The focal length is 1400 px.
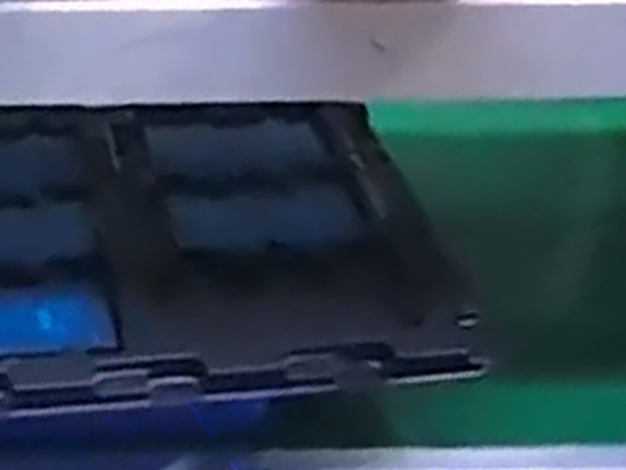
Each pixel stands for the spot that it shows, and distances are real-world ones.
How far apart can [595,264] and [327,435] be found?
0.41 metres

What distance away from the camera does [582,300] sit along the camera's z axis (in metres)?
1.04

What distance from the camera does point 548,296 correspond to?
104.4 cm

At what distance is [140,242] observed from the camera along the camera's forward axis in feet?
2.04

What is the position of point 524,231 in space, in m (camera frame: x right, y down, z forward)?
(0.138, -0.002, 0.966)

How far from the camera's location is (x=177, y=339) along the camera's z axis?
1.960ft

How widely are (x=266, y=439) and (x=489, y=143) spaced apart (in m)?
0.34

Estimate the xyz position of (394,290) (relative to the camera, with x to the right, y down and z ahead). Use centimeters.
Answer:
(3.4, 2.4, 61.4)

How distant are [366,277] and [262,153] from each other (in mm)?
91

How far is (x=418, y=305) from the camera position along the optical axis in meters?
0.60

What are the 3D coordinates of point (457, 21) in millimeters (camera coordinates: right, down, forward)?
(49, -74, 505)

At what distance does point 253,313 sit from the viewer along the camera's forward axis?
609 mm

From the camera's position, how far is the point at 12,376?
0.54 meters

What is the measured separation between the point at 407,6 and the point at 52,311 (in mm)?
194

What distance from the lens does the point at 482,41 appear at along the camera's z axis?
0.52 metres

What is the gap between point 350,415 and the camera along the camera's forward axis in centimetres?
62.0
